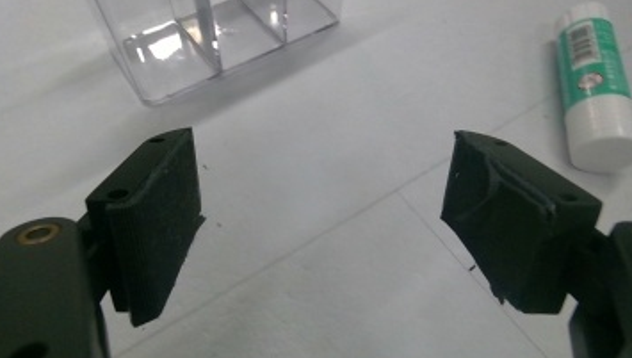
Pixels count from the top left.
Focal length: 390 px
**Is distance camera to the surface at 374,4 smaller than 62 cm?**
Yes.

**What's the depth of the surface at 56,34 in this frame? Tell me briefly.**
Around 22.2 cm.

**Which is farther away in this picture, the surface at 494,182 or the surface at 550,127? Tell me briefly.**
The surface at 550,127.

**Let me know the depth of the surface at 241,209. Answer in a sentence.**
It's roughly 16.5 cm from the lens.

